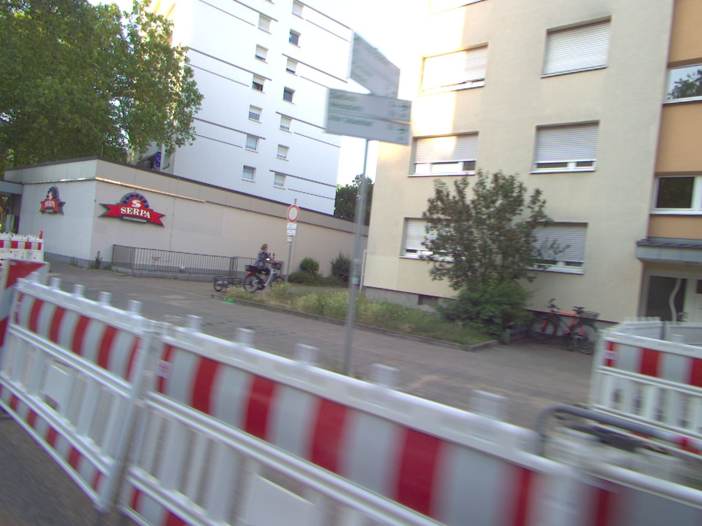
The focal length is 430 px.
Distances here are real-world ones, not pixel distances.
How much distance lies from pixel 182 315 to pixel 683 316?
40.4 ft

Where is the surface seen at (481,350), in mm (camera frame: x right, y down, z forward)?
(2776, 1790, 9031)

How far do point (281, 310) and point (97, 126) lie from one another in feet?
61.7

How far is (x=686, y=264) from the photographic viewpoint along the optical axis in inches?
408

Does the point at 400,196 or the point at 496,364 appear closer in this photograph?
the point at 496,364

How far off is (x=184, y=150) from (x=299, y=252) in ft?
58.9

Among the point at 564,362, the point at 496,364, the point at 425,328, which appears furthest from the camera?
the point at 425,328

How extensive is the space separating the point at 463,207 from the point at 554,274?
3.46 meters

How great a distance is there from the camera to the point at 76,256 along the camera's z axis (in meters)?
19.2

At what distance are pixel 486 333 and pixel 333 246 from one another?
20.4 meters

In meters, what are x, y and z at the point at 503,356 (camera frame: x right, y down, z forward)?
(3.13, 1.85, 8.66)

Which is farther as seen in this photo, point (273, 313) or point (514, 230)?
point (273, 313)

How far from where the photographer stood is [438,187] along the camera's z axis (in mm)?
11952

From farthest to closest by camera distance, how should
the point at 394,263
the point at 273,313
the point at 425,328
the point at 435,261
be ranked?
the point at 394,263 → the point at 435,261 → the point at 273,313 → the point at 425,328

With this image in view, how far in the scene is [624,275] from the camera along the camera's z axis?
10936mm

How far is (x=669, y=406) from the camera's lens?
600 centimetres

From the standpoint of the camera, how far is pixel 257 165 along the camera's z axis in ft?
139

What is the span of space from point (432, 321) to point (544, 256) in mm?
3934

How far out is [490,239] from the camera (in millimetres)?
12572

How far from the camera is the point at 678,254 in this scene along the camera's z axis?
941 cm

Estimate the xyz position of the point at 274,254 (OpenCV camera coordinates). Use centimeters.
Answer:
(-446, -47, 2583)

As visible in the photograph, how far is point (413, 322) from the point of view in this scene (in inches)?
423

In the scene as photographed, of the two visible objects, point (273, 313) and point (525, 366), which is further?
point (273, 313)
